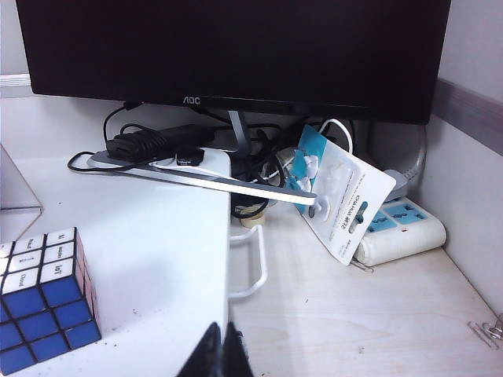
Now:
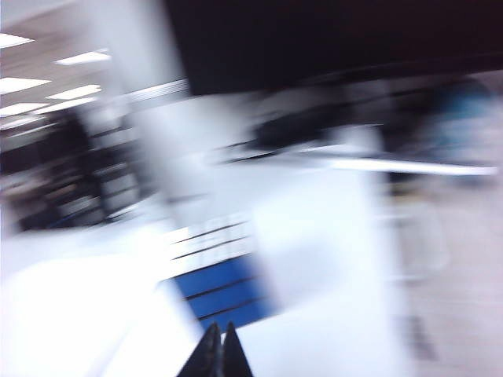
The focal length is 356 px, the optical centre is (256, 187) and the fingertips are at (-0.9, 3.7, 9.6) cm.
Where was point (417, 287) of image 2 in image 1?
[241, 303]
